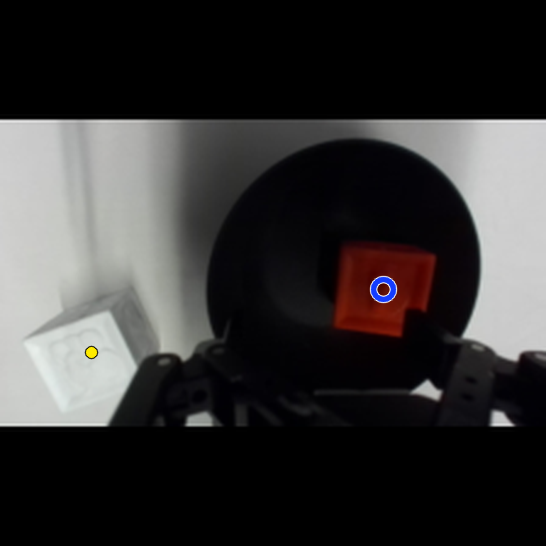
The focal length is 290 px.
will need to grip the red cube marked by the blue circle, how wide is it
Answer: It measures about 0.062 m.
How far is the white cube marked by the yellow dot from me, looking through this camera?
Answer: Roughly 0.180 m.
